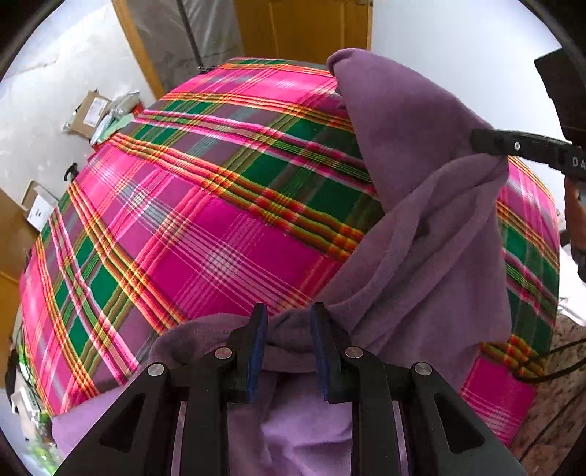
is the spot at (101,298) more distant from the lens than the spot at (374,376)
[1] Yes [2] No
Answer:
1
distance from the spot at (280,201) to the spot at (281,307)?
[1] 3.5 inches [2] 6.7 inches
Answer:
1
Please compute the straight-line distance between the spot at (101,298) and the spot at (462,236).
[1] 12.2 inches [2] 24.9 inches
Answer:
1
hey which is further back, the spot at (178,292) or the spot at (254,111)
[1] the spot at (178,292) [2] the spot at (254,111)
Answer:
2
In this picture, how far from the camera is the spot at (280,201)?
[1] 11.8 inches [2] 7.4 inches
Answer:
2
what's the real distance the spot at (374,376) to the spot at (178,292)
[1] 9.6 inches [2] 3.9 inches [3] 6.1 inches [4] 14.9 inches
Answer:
3
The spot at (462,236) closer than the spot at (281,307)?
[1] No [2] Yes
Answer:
2
